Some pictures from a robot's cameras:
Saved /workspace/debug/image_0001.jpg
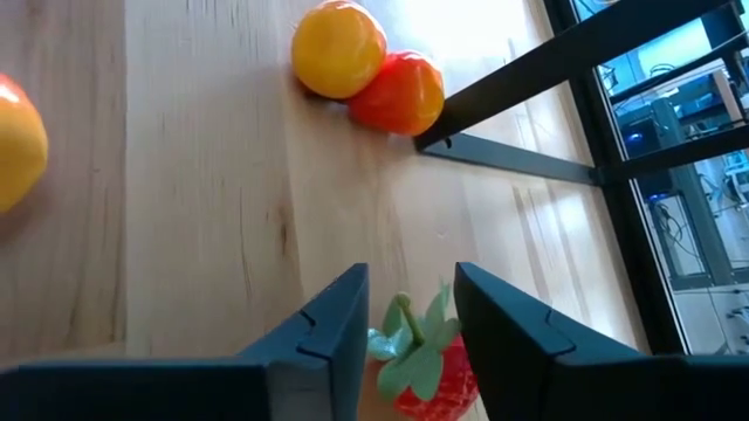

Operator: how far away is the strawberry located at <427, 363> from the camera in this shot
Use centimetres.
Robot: 10.0 cm
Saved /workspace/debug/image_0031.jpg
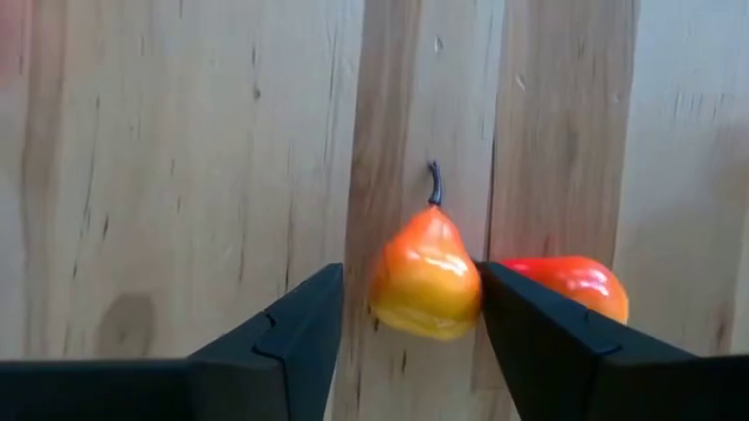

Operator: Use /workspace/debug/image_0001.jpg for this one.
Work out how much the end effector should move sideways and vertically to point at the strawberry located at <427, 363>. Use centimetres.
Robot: right: 0.2 cm; down: 1.7 cm
